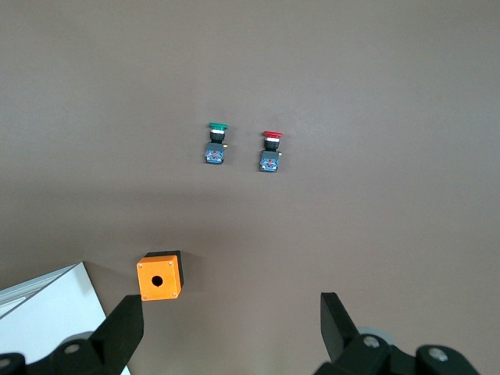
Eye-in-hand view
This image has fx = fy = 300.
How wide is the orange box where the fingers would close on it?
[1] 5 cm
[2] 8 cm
2
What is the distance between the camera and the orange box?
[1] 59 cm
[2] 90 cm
1
